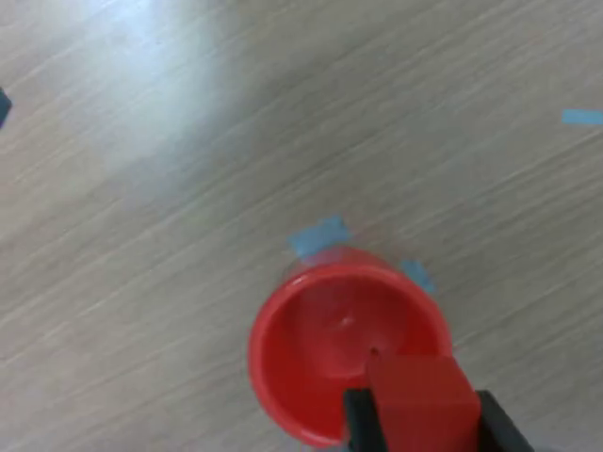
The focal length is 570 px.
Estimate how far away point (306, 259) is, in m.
0.324
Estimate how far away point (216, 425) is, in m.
0.358
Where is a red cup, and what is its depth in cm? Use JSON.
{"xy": [346, 306], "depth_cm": 33.6}
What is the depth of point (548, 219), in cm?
33.0
